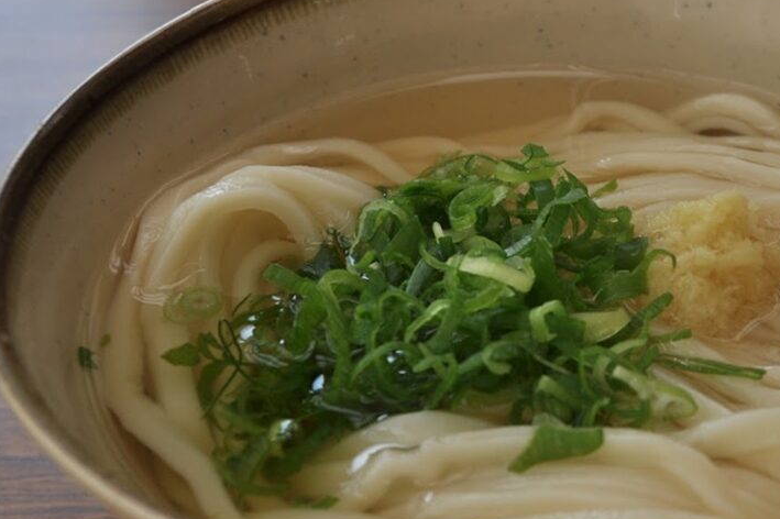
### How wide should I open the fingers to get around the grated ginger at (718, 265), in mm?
22

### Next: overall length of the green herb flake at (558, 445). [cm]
1.4

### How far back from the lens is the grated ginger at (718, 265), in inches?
11.3

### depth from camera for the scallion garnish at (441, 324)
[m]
0.267

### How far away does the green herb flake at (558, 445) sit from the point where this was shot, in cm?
25.7

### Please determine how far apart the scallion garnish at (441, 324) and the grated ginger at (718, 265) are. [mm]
47

